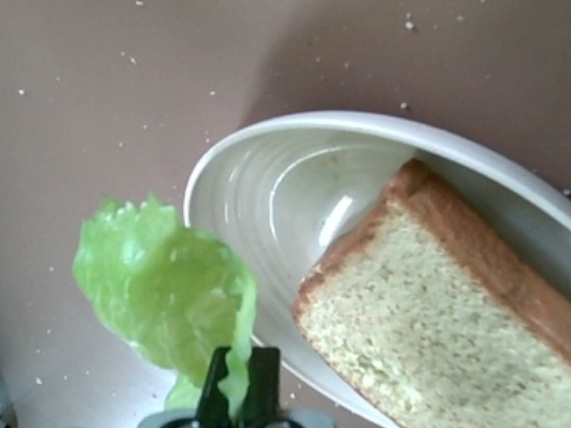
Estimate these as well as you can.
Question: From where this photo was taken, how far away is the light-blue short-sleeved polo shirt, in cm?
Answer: There isn't a light-blue short-sleeved polo shirt in this view.

Question: How far does point (x=532, y=338) lie from the point of view of this shot, in cm?
Answer: approximately 20.7 cm

Question: Can you see the leaf? Reply YES or NO.
Answer: YES

